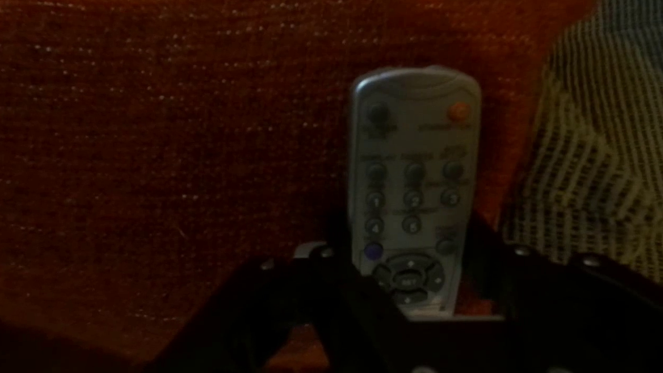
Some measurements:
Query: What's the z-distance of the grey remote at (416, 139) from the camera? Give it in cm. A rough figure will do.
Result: 14 cm
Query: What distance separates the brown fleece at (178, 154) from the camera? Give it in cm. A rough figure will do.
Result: 16 cm
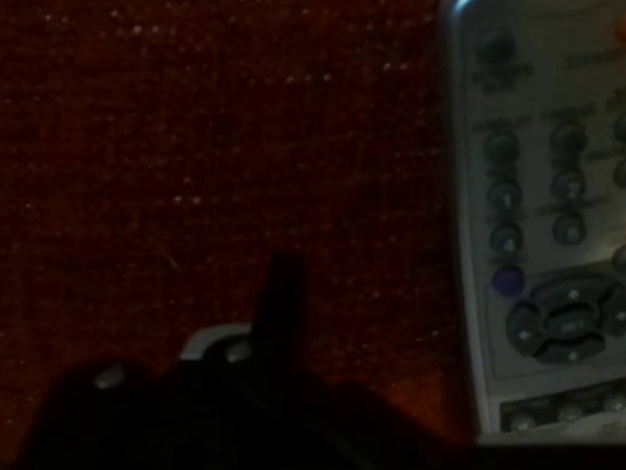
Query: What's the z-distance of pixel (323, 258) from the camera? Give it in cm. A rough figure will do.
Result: 18 cm
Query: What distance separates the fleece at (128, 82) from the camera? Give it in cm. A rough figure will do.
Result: 17 cm
